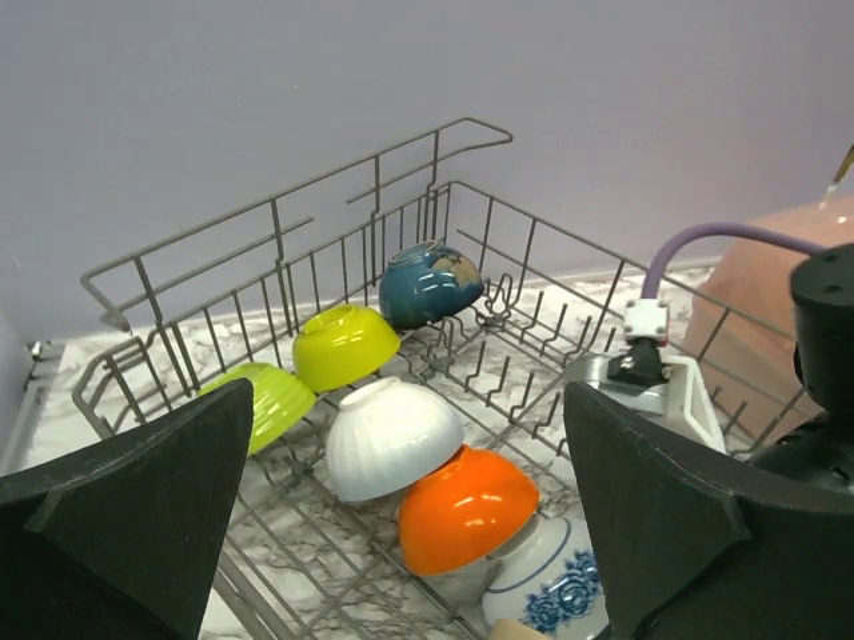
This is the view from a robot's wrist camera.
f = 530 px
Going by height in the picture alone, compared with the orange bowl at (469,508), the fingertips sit higher.
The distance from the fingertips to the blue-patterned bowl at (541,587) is 24 centimetres.
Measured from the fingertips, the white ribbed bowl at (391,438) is 25 centimetres away.
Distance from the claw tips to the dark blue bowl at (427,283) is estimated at 40 centimetres.
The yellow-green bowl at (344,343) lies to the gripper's left.
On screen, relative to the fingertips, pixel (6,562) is lower.
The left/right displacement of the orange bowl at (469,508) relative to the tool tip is 3 centimetres to the right.
